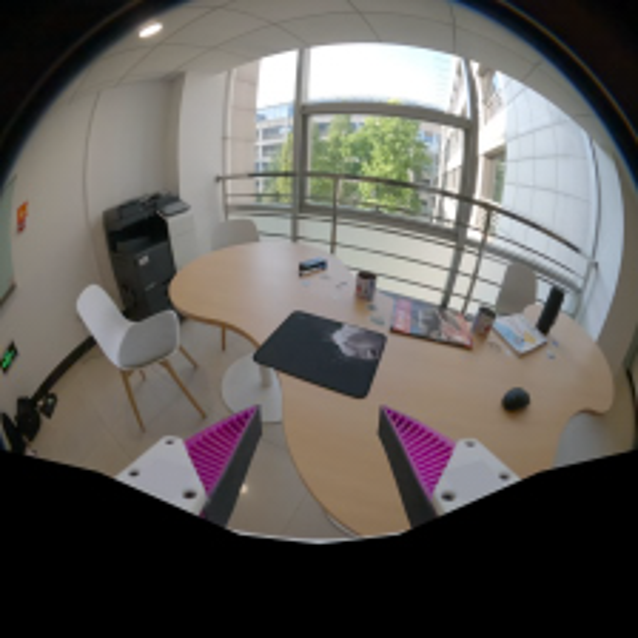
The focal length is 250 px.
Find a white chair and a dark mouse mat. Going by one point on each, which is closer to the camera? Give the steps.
White chair: pixel (132, 334), depth ≈ 109.8 cm
Dark mouse mat: pixel (309, 354), depth ≈ 63.0 cm
Comparison: 63.0 < 109.8
Answer: dark mouse mat
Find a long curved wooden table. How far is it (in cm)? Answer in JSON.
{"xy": [440, 388], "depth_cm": 53.9}
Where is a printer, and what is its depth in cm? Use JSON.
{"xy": [138, 246], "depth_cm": 148.5}
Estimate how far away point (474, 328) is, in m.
0.72
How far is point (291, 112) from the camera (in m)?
1.77
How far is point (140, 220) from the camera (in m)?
1.50
